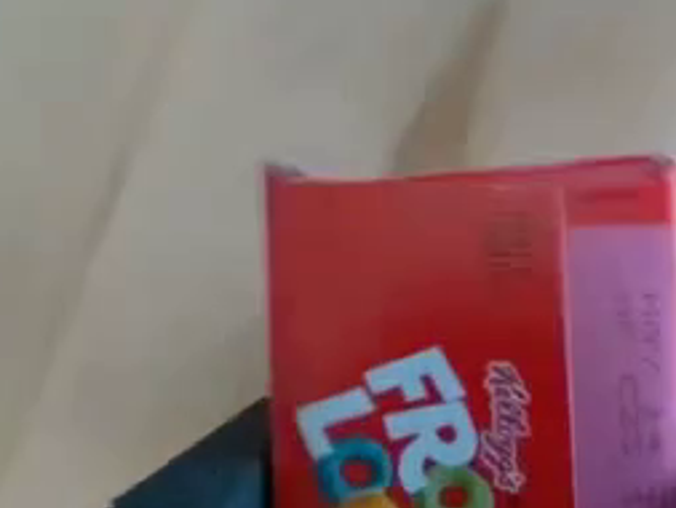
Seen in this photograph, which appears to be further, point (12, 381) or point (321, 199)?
point (12, 381)

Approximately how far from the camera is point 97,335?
0.684ft

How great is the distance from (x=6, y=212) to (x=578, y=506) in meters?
0.17

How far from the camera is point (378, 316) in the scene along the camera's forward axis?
0.275 feet

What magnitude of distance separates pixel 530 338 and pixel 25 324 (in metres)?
0.16

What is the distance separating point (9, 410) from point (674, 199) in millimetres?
170

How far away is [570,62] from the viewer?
21.5 cm

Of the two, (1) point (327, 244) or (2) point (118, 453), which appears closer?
(1) point (327, 244)

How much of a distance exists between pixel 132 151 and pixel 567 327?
15.5cm

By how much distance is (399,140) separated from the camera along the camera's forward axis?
21.3 cm

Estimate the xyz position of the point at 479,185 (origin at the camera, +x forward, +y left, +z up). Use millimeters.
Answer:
(84, -14, 7)

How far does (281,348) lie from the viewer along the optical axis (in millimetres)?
85

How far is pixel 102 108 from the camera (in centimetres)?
21.7

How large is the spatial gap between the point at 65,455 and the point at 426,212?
0.488 feet

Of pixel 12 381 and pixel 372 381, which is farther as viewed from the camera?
pixel 12 381

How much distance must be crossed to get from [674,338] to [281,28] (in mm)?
158

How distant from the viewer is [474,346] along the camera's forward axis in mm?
82

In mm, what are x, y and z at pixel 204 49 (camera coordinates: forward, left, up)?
(218, 32, 50)

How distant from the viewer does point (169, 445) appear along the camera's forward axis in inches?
8.04

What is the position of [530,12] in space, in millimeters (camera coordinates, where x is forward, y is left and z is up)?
(217, -48, 60)

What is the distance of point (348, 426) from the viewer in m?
0.08
